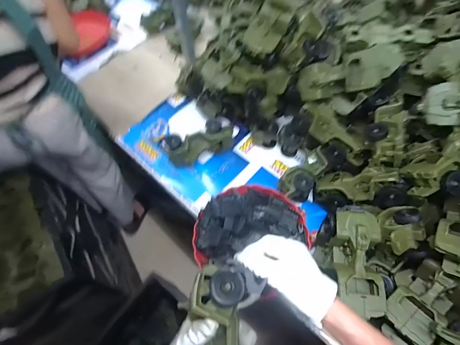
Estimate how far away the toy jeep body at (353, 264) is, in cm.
49.0
